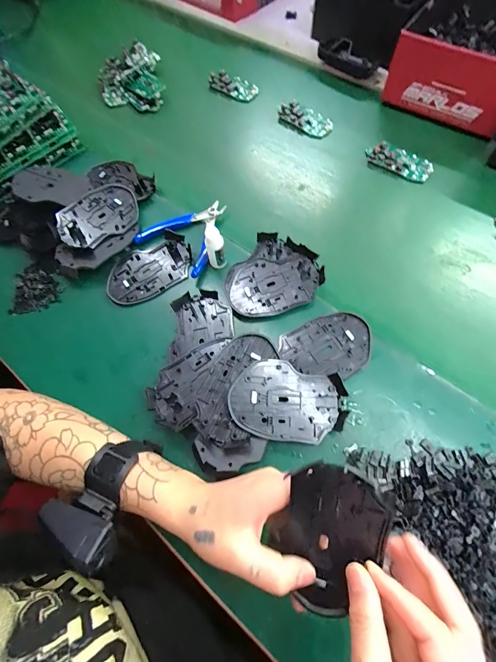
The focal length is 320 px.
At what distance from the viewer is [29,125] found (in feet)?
1.561

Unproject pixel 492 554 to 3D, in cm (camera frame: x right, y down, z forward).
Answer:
(20.9, 19.0, 27.4)

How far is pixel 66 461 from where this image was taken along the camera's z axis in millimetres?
280

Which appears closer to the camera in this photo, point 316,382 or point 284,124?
point 316,382

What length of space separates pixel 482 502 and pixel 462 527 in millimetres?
31

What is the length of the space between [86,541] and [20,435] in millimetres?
111

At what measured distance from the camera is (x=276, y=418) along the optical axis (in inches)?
12.44

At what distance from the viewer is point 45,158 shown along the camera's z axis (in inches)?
19.62

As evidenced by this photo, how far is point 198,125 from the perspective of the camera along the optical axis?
631 millimetres

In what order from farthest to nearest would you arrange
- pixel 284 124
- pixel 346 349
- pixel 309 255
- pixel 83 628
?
pixel 284 124
pixel 309 255
pixel 346 349
pixel 83 628

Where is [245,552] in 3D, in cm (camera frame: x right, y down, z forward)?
(-0.1, 15.1, 22.0)

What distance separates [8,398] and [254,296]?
0.881ft

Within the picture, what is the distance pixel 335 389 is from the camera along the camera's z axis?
0.331 meters

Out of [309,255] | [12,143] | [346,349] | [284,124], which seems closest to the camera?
[346,349]

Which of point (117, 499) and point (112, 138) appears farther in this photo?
point (112, 138)

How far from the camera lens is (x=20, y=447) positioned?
11.14 inches

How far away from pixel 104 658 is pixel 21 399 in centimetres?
21.8

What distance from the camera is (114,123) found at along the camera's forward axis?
580 millimetres

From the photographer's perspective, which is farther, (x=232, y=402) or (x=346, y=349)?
(x=346, y=349)

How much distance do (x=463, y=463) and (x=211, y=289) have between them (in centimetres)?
31.8

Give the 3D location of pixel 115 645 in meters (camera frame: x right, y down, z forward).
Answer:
(-0.101, 0.240, 0.245)

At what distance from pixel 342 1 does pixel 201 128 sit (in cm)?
33.3

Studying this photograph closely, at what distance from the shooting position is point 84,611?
0.247 m
